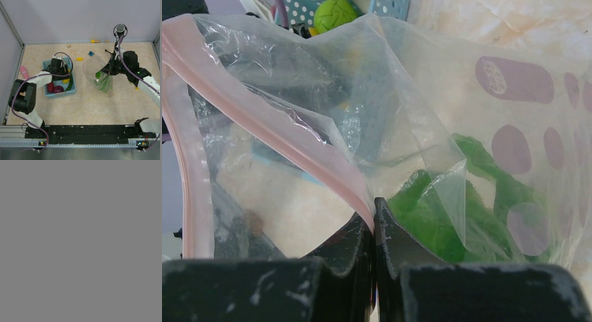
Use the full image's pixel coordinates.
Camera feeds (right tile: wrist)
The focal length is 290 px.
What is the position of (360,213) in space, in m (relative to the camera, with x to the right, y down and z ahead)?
(-0.006, 0.021, 0.114)

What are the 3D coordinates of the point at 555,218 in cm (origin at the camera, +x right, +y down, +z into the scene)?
(17.3, 5.6, 27.6)

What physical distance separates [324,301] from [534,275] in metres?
0.025

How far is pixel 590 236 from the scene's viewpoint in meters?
0.265

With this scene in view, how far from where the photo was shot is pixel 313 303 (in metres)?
0.032

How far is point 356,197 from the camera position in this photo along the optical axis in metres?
0.117

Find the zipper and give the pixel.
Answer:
(265, 128)

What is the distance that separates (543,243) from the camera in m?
0.270

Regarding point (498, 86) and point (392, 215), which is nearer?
point (392, 215)

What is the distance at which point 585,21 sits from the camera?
28.2 centimetres

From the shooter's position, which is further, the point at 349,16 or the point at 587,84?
the point at 349,16

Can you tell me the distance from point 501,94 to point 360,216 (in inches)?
10.75

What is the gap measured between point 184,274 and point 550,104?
0.341m

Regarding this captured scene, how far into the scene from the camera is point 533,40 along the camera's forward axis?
0.310 meters

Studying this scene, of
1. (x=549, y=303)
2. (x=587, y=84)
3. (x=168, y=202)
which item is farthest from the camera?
(x=168, y=202)

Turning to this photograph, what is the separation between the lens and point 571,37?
11.35 inches

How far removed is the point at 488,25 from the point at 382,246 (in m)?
0.343

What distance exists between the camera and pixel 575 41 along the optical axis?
0.285 meters
